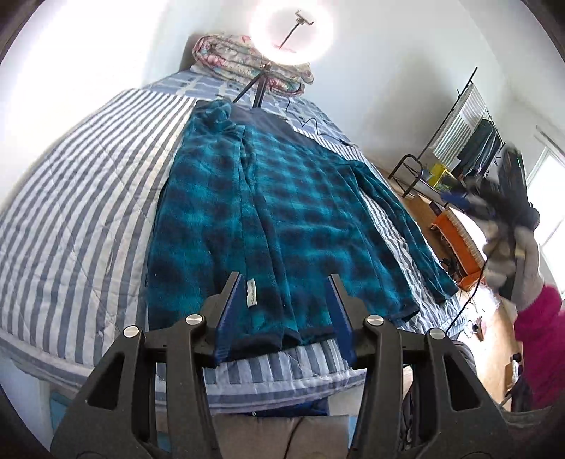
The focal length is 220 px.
(1) distance from camera to point (x=428, y=184)?
Solution: 190.8 centimetres
(2) ok so point (x=401, y=174) and point (x=135, y=149), which one is further away from the camera in this shot
Solution: point (x=401, y=174)
(3) When you look at this photo, can you tell me which of the two, point (x=256, y=299) or point (x=221, y=112), is positioned farther away from the camera that took it?
Solution: point (x=221, y=112)
(4) Of point (x=159, y=191) and point (x=240, y=74), which is a longer way from the camera?
Solution: point (x=240, y=74)
(5) Based on this photo, what's the distance between point (x=256, y=299) and point (x=135, y=149)?
Solution: 32.1 centimetres
